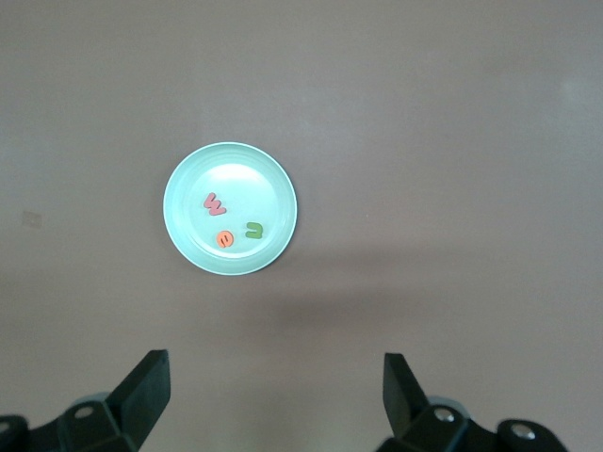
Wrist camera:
fingertips to the blue plate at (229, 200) along approach axis = 404 millimeters
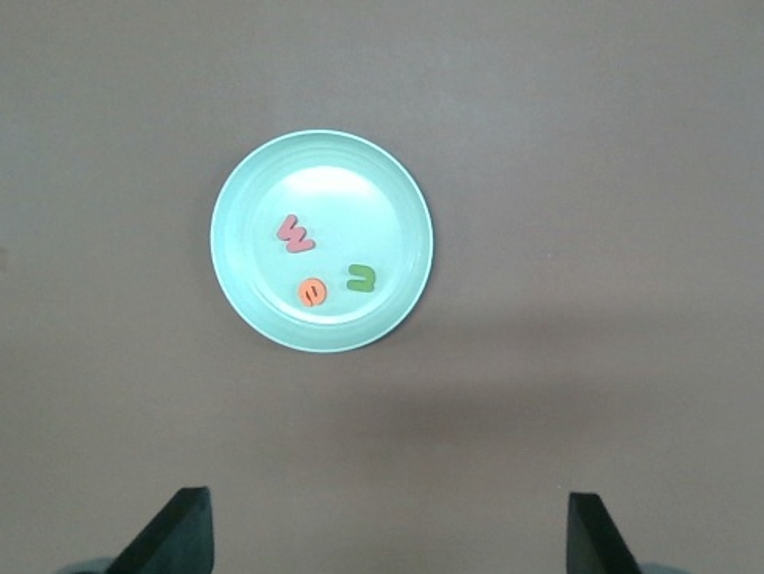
fingertips to the blue plate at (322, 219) along approach axis = 403 millimeters
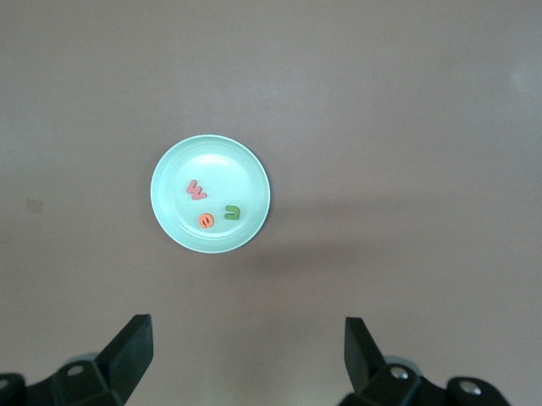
fingertips to the blue plate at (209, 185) along approach axis = 405 millimeters
